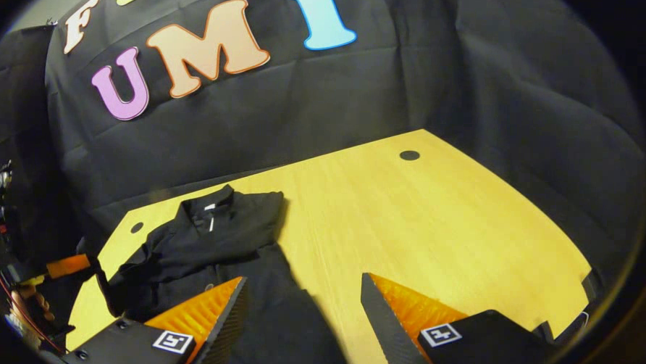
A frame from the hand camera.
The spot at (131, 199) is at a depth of 76.2 cm.
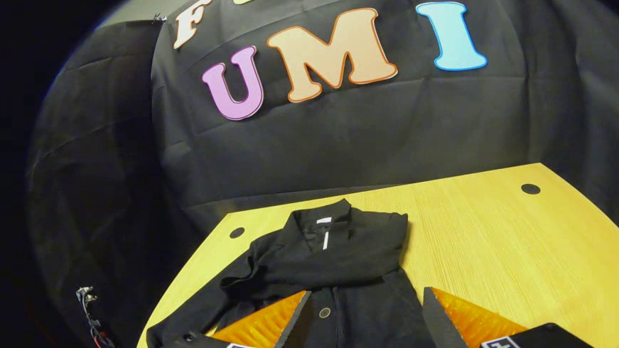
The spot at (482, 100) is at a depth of 50.7 cm.
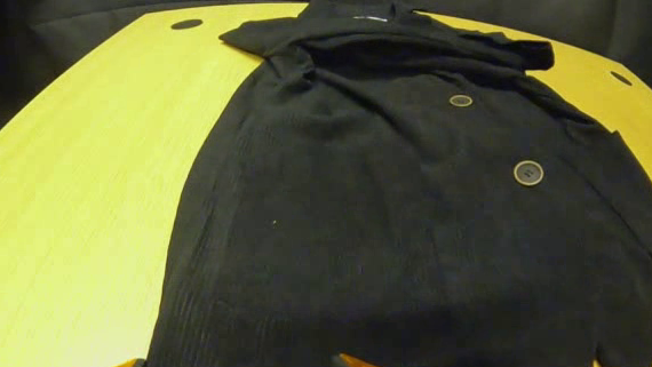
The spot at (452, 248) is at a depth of 19.2 cm.
